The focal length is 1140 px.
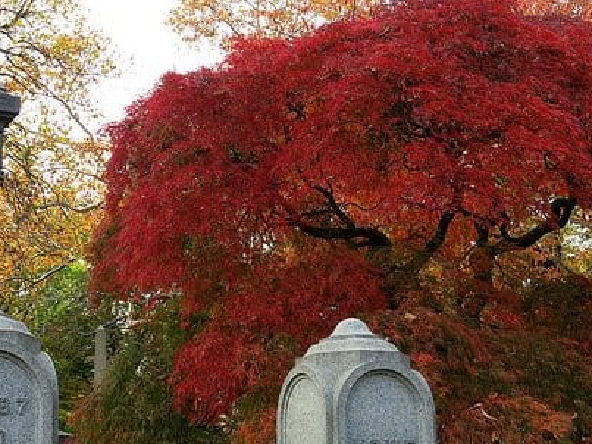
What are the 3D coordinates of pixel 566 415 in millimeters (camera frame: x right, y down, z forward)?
(2351, 1681, 10106)

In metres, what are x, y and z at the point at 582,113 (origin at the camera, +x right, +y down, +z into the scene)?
(2.92, -1.10, 11.78)

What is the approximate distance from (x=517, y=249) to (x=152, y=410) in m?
6.25

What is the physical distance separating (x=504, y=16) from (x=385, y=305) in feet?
10.9

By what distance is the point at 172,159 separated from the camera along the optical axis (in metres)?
12.1

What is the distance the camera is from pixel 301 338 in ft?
36.7

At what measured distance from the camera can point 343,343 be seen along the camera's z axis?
781 cm

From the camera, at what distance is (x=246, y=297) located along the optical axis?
1138 cm

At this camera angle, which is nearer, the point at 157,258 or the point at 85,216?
the point at 157,258

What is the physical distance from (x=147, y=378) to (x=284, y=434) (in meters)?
9.24

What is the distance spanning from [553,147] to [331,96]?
2.23 m

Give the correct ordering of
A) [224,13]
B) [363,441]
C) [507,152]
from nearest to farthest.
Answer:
[363,441] → [507,152] → [224,13]

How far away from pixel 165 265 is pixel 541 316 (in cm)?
417

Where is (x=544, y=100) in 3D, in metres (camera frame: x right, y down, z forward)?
(2.58, -1.26, 11.98)

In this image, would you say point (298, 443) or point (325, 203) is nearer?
point (298, 443)

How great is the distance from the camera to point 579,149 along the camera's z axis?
36.8 feet

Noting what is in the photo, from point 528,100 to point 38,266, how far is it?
697 inches

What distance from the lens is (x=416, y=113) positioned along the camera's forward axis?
37.7 ft

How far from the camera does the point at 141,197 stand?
11888 millimetres

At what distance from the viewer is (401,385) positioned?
781 cm

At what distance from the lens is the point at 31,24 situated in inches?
928

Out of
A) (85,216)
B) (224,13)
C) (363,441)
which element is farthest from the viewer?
(224,13)
